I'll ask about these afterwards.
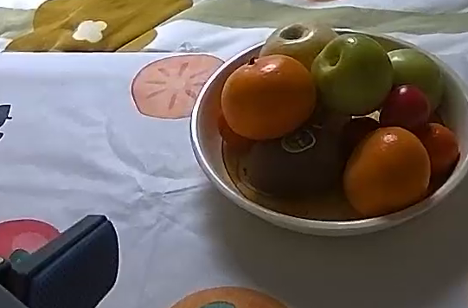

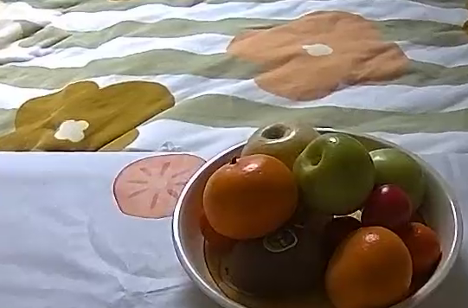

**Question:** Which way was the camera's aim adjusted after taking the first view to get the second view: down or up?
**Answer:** up

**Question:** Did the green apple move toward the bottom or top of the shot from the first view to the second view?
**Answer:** bottom

